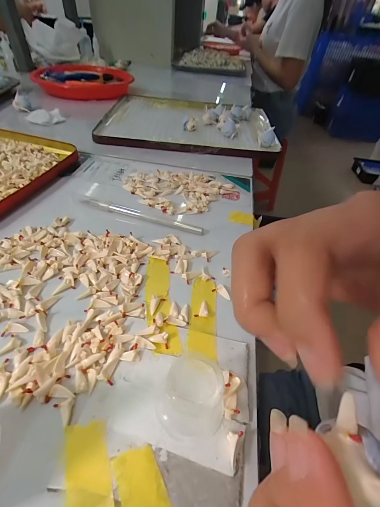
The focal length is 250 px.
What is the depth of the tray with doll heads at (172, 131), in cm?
47.2
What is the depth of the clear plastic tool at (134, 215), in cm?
27.0
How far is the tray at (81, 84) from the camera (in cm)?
59.4
